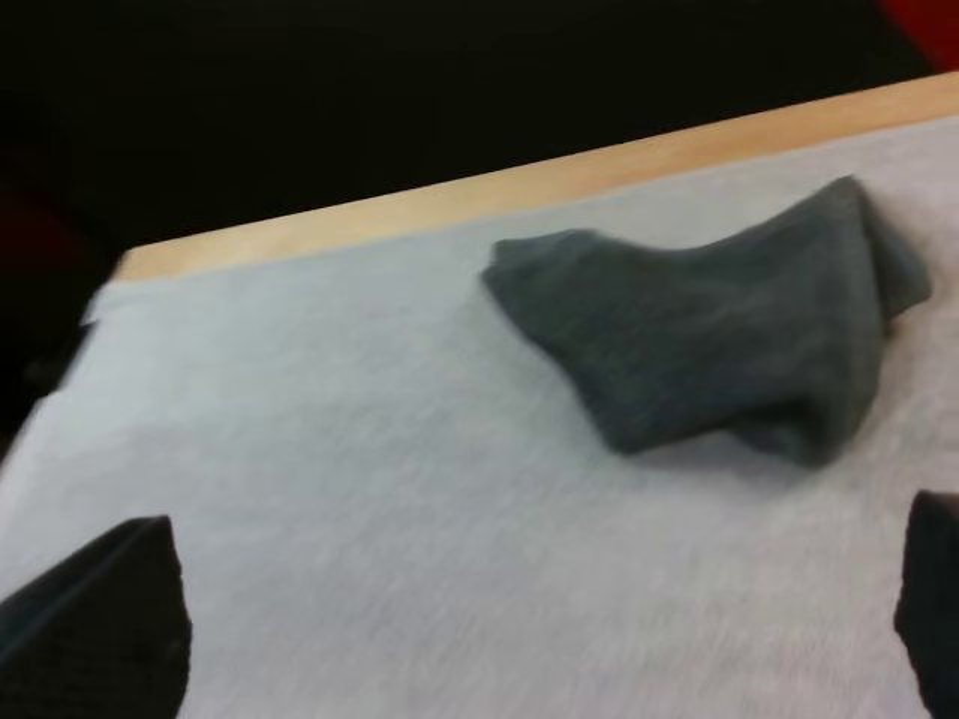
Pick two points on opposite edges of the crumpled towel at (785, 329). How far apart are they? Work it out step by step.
True size ≈ 16.8 cm
Edge pixels: (562, 371), (913, 306)
Apparent size = √((913 - 562)² + (371 - 306)²) = 357 px
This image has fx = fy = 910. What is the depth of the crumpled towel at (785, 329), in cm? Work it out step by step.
Depth = focal length · true size / apparent size = 910 · 16.8 / 357 = 42.8 cm
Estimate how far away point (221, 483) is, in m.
0.60
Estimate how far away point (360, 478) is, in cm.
53.4
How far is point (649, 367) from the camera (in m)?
0.42
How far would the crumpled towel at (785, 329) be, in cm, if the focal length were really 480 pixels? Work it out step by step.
Depth = focal length · true size / apparent size = 480 · 16.8 / 357 = 22.6 cm
